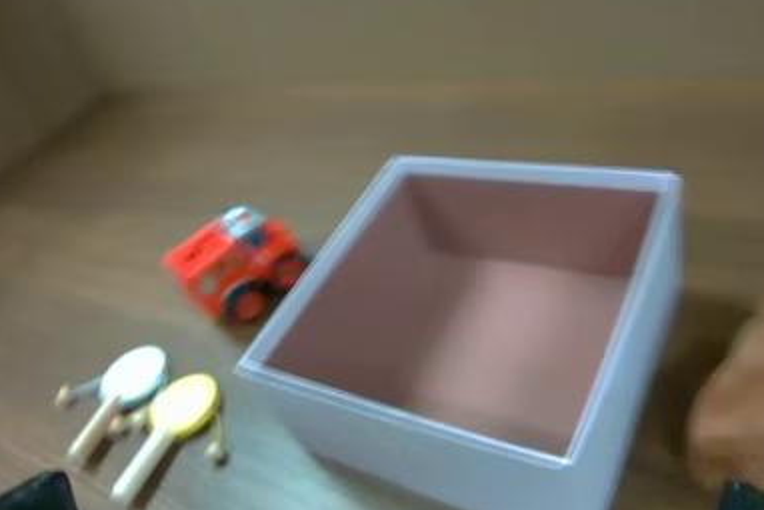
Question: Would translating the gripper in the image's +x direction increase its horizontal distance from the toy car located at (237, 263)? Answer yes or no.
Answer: Yes

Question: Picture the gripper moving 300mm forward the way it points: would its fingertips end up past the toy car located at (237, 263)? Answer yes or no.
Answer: No

